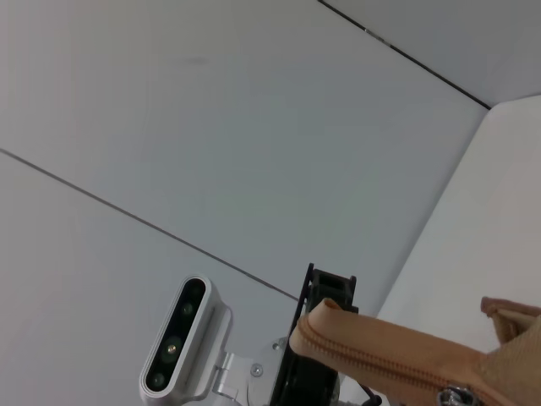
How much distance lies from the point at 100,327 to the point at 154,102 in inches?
12.87

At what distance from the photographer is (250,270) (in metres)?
0.76

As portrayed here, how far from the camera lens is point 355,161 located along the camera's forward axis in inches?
30.30

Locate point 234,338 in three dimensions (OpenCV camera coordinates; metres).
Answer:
(-0.062, 0.200, 0.763)

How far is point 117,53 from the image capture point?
70.4cm

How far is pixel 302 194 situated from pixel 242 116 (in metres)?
0.14

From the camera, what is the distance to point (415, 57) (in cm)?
75.7

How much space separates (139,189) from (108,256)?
0.10 m

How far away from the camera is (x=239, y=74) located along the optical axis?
2.401 feet

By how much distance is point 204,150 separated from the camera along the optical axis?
73.4 cm

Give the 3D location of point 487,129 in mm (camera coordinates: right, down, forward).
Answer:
(309, -109, 755)

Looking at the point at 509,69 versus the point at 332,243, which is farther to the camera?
the point at 332,243

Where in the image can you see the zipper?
[379,360]

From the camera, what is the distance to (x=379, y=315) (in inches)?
30.54

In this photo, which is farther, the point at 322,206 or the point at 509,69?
the point at 322,206

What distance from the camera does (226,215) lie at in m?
0.75

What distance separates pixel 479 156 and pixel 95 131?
540 millimetres
